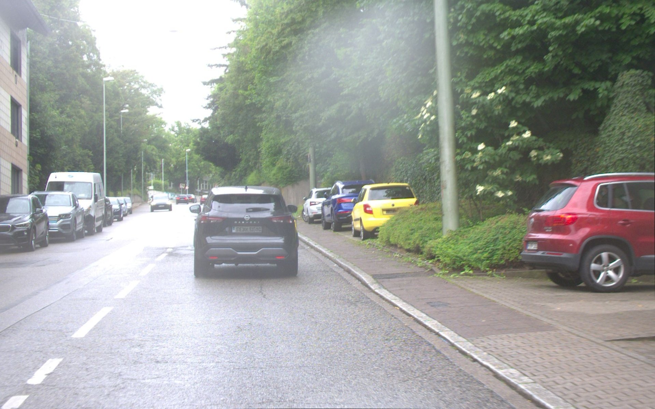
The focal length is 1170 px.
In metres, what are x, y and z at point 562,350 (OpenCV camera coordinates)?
(2.19, 1.38, 10.83)

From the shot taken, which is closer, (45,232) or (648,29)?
(648,29)

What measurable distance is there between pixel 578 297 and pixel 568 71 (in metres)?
7.30

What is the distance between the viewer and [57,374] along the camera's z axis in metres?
9.93

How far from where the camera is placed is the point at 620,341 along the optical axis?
1124cm

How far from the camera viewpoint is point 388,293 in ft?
57.8

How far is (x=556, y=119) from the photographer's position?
25211 mm

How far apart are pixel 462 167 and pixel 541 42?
8.51 ft

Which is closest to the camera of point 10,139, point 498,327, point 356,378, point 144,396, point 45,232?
point 144,396

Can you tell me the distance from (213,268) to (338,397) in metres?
11.0

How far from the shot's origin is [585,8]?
70.1 ft

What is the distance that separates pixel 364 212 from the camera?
107 feet

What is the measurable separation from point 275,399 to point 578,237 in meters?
8.41

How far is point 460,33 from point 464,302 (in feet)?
23.5

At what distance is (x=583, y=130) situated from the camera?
900 inches

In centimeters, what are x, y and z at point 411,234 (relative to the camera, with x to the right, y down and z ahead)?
(177, 70, 2386)

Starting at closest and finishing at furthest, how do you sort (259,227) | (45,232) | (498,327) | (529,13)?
(498,327) < (259,227) < (529,13) < (45,232)

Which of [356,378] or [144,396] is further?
[356,378]

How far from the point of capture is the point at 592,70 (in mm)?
21668

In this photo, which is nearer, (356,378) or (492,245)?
(356,378)

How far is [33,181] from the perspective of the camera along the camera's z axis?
48.8 metres

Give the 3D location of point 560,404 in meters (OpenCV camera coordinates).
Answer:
(1.70, 1.46, 8.45)

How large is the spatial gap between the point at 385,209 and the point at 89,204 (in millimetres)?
13623
